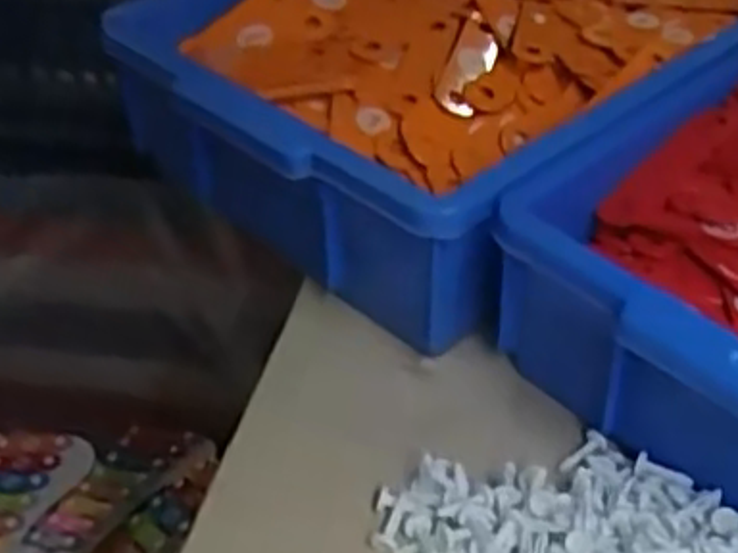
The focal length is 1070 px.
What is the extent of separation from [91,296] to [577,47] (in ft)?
2.284

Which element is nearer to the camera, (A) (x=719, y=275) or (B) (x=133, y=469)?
(A) (x=719, y=275)

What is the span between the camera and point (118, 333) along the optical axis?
113.9 cm

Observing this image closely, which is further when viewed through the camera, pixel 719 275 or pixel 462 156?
pixel 462 156

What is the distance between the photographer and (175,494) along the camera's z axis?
3.681 feet

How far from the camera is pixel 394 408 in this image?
480 mm

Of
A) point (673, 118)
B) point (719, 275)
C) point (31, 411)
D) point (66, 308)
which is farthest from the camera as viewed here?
point (31, 411)

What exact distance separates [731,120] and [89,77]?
78.7 centimetres

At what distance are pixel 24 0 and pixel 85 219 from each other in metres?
0.230

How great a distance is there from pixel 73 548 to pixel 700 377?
83.7cm

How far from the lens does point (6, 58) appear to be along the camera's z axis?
114.1 cm

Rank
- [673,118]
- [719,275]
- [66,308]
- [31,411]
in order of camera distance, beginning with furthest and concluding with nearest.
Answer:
[31,411] > [66,308] > [673,118] > [719,275]

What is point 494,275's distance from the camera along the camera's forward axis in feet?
1.594

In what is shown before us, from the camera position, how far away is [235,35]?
22.36 inches

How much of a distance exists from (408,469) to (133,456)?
805mm

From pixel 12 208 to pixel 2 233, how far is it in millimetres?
30

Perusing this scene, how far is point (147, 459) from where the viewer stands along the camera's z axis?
1.194 m

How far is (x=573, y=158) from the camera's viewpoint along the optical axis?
1.518ft

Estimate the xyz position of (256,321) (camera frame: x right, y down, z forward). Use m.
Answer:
(-0.104, 0.042, 1.027)

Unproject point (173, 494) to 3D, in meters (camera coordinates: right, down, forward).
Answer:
(-0.195, 0.219, 1.123)

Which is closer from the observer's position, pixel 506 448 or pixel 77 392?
pixel 506 448

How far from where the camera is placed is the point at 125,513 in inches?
43.94

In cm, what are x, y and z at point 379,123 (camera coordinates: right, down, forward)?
(0.6, -7.5, 52.7)
